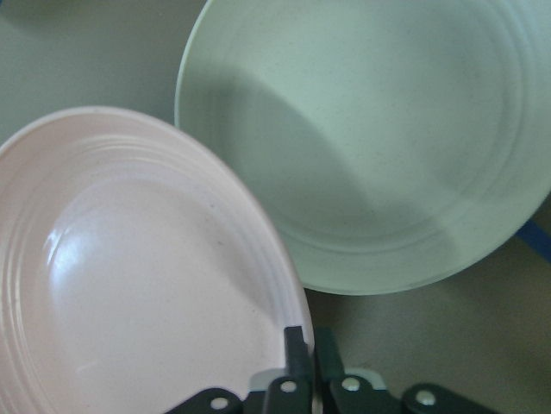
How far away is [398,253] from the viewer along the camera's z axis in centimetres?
20.7

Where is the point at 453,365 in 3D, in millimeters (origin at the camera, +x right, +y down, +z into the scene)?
(93, 83, 208)

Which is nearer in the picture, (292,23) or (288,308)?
(288,308)

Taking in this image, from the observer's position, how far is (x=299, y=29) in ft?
0.749

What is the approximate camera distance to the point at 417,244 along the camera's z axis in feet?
0.673

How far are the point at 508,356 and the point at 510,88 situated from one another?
13.4 cm

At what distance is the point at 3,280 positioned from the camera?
0.224 meters

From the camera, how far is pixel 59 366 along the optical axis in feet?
0.734

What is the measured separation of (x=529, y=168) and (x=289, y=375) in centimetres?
15.1

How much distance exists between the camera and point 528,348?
0.198 m

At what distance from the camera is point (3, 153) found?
191 millimetres

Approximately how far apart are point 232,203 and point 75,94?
18.0 centimetres

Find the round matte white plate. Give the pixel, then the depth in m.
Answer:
(387, 154), 0.215 m

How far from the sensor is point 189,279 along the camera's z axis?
0.195 metres

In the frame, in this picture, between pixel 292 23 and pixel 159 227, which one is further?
pixel 292 23

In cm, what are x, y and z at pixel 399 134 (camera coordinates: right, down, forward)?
(6.7, -3.9, 21.3)

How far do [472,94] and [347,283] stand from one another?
4.56 inches

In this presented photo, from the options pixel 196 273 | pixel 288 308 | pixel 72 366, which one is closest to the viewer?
pixel 288 308
